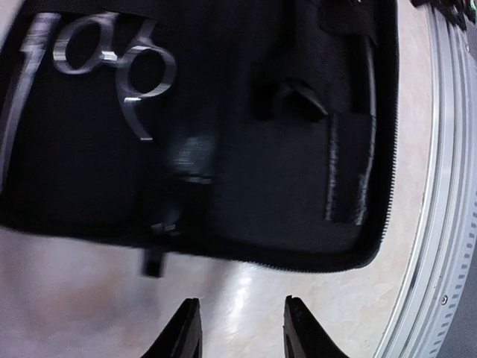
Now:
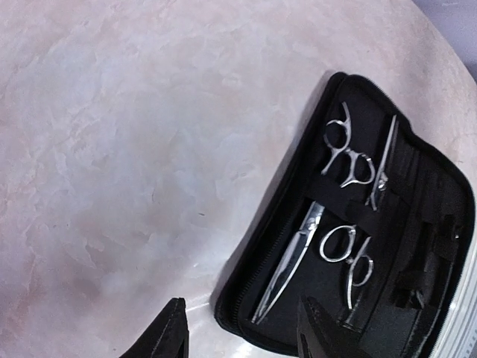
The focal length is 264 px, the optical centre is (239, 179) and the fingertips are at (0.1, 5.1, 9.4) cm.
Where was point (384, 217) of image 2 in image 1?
out of view
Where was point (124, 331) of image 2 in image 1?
out of view
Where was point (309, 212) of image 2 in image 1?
[33, 26]
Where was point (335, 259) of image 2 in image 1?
[83, 67]
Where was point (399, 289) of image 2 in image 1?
[260, 89]
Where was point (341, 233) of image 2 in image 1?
[95, 32]
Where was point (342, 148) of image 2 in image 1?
out of view
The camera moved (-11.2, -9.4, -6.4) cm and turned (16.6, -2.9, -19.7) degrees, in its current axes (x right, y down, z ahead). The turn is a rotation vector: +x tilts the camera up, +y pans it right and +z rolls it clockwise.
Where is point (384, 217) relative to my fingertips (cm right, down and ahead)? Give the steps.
In image 1: out of view, so can't triangulate
Estimated depth ~ 18.8 cm
Right of the camera ~ 11.6 cm
Down from the camera ~ 3.0 cm
Offset = (right, down, depth) - fingertips = (11.6, 3.0, 18.8) - (0.1, 5.1, 9.4) = (11.5, -2.1, 9.4) cm
Between the fingers? no
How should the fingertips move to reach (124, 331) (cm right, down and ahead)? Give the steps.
In image 1: out of view, so can't triangulate
Estimated depth ~ 13.2 cm
Right of the camera ~ -7.0 cm
Down from the camera ~ 9.3 cm
Offset = (right, down, depth) - fingertips = (-7.0, 9.3, 13.2) - (0.1, 5.1, 9.4) = (-7.1, 4.2, 3.8) cm
Between the fingers? no
